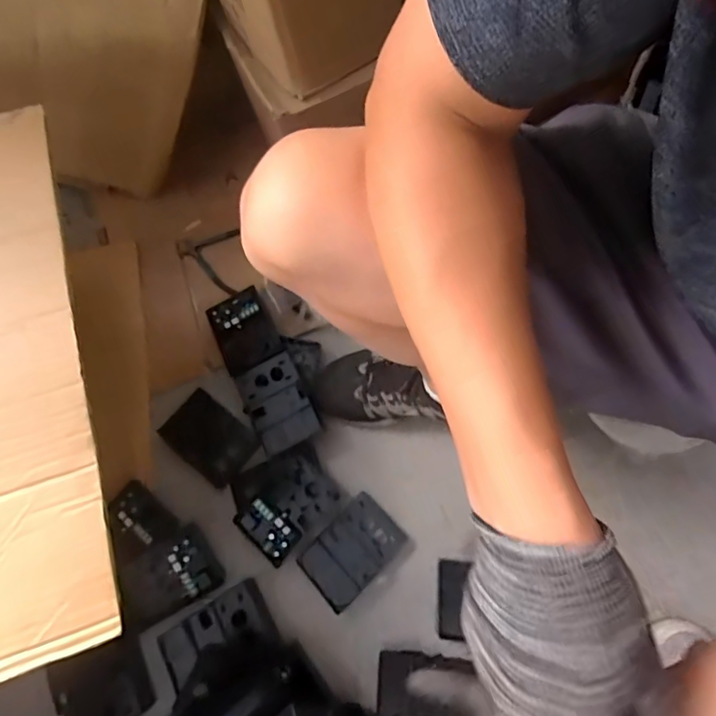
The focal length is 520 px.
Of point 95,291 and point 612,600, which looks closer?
point 612,600

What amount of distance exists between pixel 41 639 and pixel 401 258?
0.395 m

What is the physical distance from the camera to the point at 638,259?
37.3 cm

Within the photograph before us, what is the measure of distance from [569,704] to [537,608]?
0.037 meters

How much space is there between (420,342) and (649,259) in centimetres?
21.1

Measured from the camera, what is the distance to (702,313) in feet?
1.001

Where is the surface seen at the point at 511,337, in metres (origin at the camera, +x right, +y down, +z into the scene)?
(0.077, -0.012, 0.265)

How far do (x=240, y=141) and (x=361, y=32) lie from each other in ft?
1.331

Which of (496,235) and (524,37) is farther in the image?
(496,235)

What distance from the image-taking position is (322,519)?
0.727 meters

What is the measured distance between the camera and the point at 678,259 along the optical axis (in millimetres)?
292

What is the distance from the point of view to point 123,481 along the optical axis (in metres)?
0.745

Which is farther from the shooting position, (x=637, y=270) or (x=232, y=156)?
(x=232, y=156)

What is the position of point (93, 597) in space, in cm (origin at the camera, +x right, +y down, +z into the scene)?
(-20.3, 18.0, 42.9)

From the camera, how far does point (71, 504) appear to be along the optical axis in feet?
1.471

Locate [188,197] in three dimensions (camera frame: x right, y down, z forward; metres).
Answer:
(-0.295, -0.282, 0.875)

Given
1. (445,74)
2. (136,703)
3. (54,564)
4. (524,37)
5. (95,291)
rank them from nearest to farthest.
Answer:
(524,37)
(445,74)
(54,564)
(136,703)
(95,291)

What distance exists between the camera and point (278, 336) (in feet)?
2.620

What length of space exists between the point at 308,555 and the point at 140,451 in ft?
0.889

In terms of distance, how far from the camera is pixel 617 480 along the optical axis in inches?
28.31

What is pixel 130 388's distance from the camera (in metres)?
0.769

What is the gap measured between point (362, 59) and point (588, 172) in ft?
1.029

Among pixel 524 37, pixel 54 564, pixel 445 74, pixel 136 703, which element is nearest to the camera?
pixel 524 37
